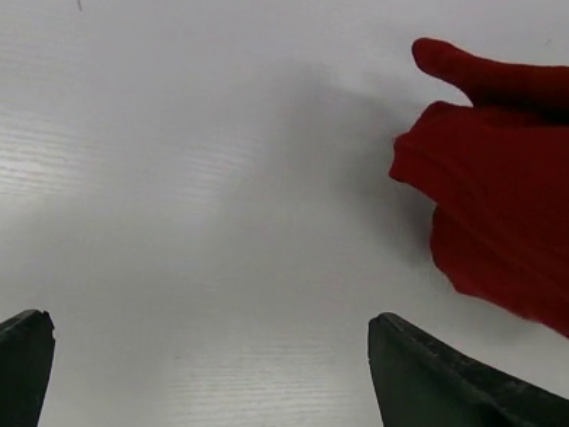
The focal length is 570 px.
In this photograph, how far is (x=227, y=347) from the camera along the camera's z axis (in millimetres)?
378

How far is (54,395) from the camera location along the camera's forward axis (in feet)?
1.091

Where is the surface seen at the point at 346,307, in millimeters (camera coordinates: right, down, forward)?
(44, 68, 414)

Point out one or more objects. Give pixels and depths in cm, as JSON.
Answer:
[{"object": "red cloth", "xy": [563, 234], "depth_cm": 24.9}]

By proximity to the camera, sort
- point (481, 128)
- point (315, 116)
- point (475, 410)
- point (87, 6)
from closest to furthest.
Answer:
point (475, 410) → point (481, 128) → point (87, 6) → point (315, 116)

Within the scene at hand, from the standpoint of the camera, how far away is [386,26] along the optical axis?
0.425 metres

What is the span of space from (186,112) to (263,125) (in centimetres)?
5.3

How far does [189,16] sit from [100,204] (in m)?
0.132

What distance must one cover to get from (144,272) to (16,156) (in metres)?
0.104

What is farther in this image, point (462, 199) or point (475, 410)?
point (462, 199)

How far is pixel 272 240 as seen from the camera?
0.390 metres

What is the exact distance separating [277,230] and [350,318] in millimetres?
87

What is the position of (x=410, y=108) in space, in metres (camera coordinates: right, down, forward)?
(0.091, -0.076, 0.433)

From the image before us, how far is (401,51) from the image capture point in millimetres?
430

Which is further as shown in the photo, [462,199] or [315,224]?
[315,224]

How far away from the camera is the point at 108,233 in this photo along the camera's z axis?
1.136 ft

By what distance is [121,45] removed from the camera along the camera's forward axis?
350mm

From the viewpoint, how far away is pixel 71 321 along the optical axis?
13.28 inches
